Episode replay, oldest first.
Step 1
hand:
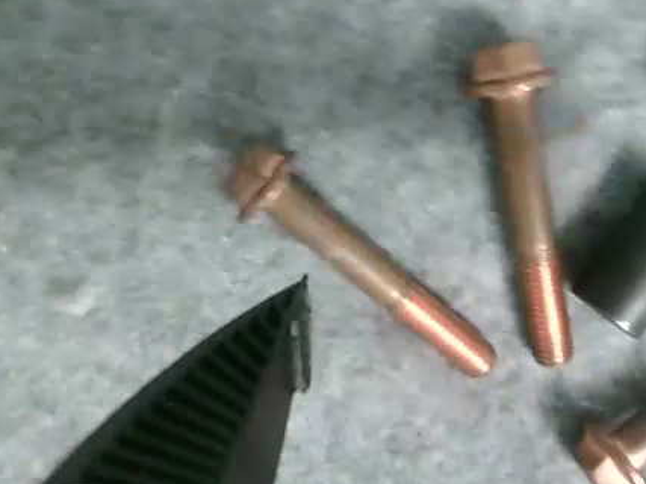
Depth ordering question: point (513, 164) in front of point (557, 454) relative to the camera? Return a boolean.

True

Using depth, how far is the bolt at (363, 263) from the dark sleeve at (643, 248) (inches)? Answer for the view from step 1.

2.3

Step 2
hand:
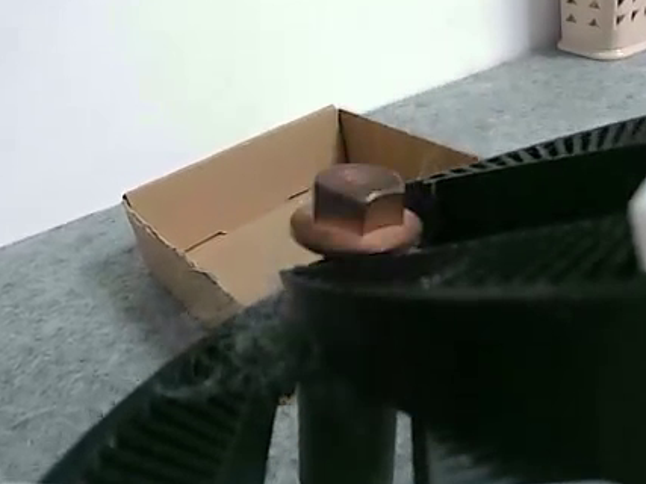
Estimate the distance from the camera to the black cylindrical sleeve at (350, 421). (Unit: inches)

4.9

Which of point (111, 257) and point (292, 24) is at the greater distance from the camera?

point (292, 24)

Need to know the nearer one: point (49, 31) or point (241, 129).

point (49, 31)

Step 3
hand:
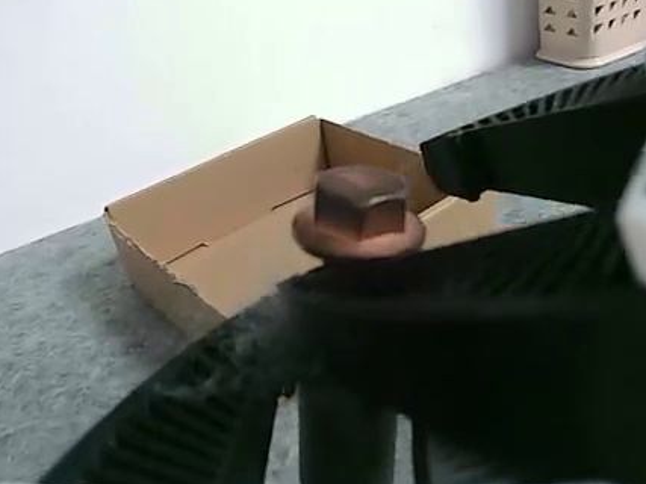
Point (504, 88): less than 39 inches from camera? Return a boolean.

True

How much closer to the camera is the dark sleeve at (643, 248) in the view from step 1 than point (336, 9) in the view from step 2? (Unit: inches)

15.1

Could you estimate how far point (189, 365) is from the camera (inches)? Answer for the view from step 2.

4.5

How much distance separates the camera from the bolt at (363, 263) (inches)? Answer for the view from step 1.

5.9

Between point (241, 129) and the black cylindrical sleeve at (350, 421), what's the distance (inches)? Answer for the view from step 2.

16.7

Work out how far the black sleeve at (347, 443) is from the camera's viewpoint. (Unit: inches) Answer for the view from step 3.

4.9

